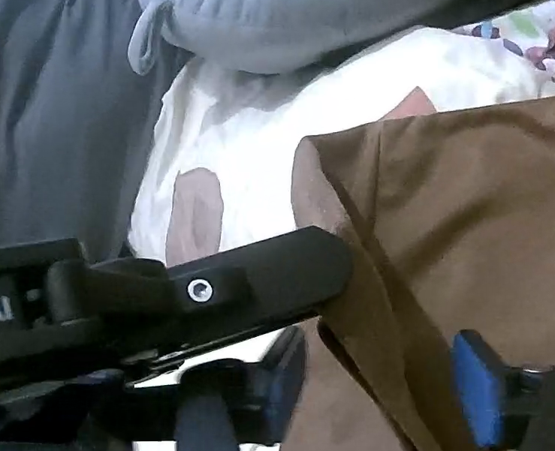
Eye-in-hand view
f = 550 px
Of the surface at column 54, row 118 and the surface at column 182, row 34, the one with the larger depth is the surface at column 54, row 118.
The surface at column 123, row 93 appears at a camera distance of 43.8 centimeters.
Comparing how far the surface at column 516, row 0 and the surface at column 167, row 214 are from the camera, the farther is the surface at column 167, row 214.
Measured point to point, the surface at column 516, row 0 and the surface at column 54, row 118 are 35.5 centimeters apart.
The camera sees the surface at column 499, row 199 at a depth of 25.6 centimeters.
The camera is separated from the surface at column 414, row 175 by 27.8 centimeters.
